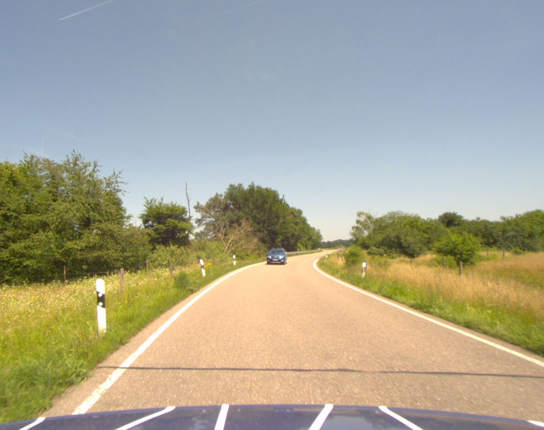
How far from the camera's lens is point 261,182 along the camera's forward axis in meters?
52.1

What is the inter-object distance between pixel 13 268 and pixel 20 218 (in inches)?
144

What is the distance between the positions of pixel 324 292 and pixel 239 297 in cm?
317

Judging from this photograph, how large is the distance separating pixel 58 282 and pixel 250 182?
114ft

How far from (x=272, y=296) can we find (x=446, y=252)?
2662cm

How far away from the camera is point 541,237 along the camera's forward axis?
177ft

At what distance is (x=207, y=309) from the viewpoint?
7.81 metres

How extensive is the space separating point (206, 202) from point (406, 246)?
31.1 m

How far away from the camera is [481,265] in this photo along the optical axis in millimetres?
26733

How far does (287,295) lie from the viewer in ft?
32.2

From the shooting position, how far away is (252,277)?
49.7ft

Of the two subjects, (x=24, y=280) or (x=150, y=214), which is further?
(x=150, y=214)

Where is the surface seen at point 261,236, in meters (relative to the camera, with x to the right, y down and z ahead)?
(-2.03, 3.42, 48.61)

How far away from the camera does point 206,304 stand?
839cm

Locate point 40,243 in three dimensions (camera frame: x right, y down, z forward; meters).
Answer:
(-14.95, 1.74, 17.67)

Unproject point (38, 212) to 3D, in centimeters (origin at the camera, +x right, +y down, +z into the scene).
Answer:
(-1651, -29, 1953)

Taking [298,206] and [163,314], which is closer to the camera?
[163,314]

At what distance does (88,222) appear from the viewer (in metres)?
23.1

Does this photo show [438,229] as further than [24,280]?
Yes

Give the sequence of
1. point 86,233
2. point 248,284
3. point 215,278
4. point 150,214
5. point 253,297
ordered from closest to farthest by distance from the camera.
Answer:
point 253,297
point 248,284
point 215,278
point 86,233
point 150,214

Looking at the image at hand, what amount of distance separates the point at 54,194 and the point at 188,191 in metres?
12.4

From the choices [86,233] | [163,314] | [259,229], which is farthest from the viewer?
[259,229]

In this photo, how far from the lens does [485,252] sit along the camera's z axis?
37.0 metres
